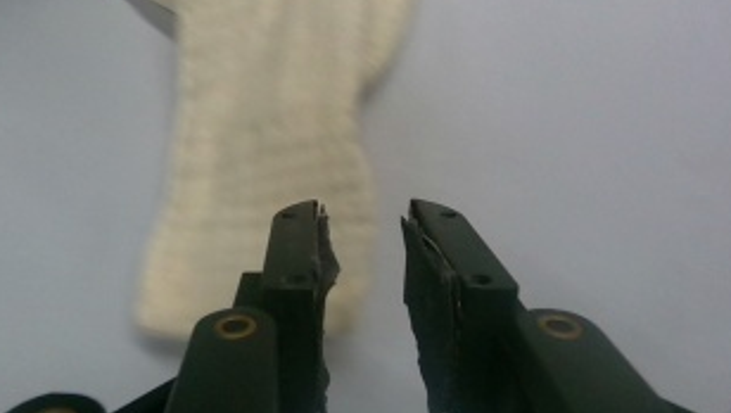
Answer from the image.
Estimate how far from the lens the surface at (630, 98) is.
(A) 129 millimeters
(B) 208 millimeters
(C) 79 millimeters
B
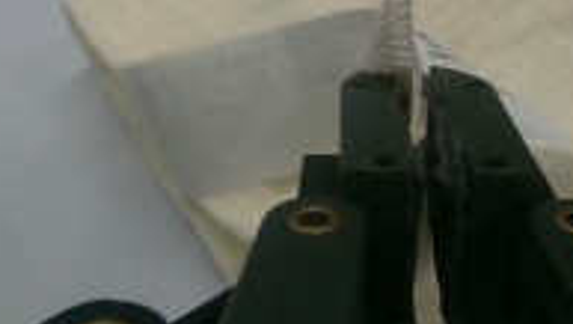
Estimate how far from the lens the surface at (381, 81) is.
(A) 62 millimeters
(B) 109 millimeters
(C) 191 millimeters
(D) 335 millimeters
B
